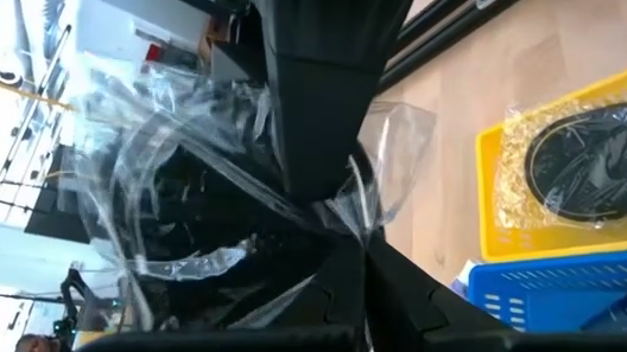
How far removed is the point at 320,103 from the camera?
9.5cm

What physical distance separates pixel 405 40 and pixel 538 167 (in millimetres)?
325

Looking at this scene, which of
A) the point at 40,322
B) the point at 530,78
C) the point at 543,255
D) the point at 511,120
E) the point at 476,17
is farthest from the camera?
the point at 40,322

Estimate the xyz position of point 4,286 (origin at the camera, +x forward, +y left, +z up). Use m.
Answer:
(3.398, 2.706, -0.968)

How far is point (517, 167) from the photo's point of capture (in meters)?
0.29

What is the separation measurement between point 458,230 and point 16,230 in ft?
14.23

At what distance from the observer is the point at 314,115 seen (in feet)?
0.31

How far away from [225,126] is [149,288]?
0.05 metres

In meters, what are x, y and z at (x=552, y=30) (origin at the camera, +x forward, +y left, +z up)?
(0.355, -0.226, 0.138)

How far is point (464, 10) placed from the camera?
0.45m

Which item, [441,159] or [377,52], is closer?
[377,52]

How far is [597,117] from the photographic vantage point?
249 millimetres

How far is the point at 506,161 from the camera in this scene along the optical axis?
297 mm

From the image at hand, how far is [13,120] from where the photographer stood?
414.2 centimetres

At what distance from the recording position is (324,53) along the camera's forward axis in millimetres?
92

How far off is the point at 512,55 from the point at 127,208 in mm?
401

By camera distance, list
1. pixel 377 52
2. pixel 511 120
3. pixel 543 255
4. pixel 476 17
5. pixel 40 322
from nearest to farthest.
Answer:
pixel 377 52, pixel 543 255, pixel 511 120, pixel 476 17, pixel 40 322

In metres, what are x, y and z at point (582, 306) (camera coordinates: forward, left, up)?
(0.265, -0.193, -0.094)

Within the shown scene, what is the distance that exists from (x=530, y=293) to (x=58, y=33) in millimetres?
5705

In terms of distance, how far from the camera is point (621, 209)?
0.24 meters

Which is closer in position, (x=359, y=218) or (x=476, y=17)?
(x=359, y=218)

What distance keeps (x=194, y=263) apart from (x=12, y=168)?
497.7cm

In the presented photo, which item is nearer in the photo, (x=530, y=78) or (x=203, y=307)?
(x=203, y=307)
